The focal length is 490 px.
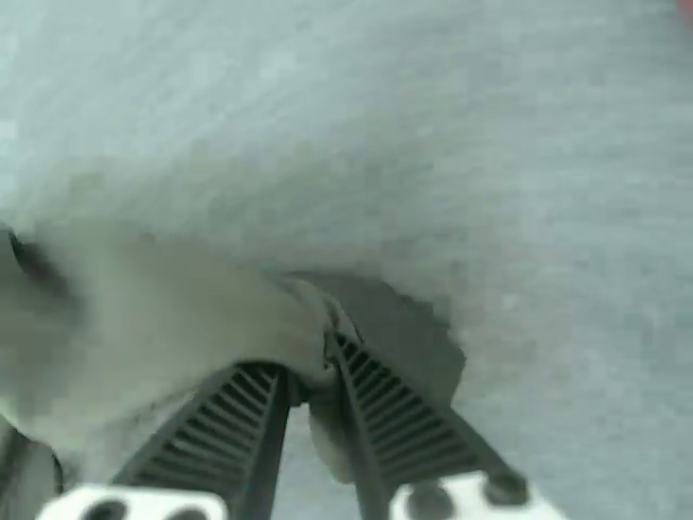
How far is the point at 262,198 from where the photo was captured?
0.263 m

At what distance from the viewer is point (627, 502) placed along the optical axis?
234mm

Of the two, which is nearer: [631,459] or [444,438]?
[444,438]

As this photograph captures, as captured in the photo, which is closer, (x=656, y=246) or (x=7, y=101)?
(x=656, y=246)

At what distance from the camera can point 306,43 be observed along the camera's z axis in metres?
0.270

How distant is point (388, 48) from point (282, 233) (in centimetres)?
11.6

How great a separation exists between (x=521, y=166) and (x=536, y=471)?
0.152 metres

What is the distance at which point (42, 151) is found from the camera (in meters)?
0.274

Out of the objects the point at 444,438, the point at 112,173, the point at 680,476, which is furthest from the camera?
the point at 112,173

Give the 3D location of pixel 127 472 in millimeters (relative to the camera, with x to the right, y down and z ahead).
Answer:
(-35, 34, 79)

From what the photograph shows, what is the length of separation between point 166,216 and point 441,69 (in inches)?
6.61

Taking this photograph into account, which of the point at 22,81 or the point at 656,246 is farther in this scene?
the point at 22,81

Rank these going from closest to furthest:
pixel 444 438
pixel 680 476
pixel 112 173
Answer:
pixel 444 438 → pixel 680 476 → pixel 112 173

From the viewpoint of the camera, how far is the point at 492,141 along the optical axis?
257 millimetres

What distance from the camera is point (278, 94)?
268 millimetres

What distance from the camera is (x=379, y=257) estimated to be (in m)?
0.255

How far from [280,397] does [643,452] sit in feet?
0.696

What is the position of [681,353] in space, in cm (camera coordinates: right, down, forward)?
(16.4, 4.5, 23.9)

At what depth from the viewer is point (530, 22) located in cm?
26.3

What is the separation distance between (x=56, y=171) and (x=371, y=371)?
0.799 ft

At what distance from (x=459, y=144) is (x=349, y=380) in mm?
186

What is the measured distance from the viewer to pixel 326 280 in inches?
9.96

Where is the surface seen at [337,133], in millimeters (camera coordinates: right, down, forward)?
(-4, -69, 264)
